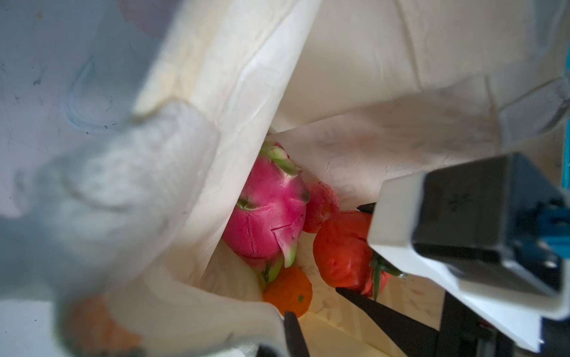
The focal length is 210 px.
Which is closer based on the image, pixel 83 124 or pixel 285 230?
pixel 285 230

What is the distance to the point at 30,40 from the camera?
8.27 inches

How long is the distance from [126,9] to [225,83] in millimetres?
286

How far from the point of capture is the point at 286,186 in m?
0.174

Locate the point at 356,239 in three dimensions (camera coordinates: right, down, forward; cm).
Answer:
(5.4, 4.4, 16.0)

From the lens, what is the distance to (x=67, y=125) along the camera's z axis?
0.222 metres

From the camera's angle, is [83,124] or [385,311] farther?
[83,124]

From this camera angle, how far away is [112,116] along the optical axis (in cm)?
23.8

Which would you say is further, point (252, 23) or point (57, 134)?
point (57, 134)

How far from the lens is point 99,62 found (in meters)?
0.232

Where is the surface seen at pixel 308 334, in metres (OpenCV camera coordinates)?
(0.034, 0.211, 0.297)

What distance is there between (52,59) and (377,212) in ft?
1.063

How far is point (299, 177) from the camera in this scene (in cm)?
17.8

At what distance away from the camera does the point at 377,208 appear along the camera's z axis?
90mm

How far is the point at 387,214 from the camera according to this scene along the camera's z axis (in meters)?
0.085

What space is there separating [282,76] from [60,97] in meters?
0.276

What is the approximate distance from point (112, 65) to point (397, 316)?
34.4 centimetres

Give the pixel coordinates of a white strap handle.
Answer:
(115,194)
